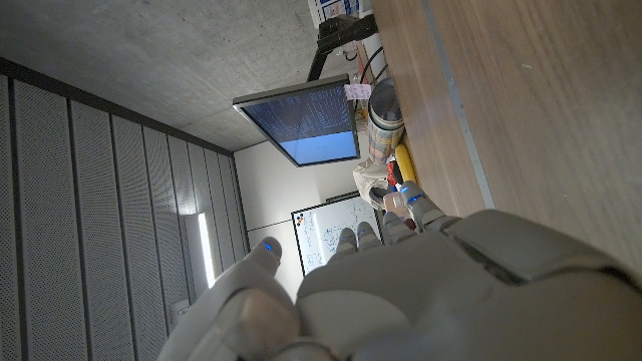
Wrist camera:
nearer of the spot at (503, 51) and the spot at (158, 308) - the spot at (503, 51)
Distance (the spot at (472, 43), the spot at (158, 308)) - 1.8 m
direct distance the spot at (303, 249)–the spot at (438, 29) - 1.9 m
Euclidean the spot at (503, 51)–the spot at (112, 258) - 1.7 m
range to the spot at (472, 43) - 0.2 m
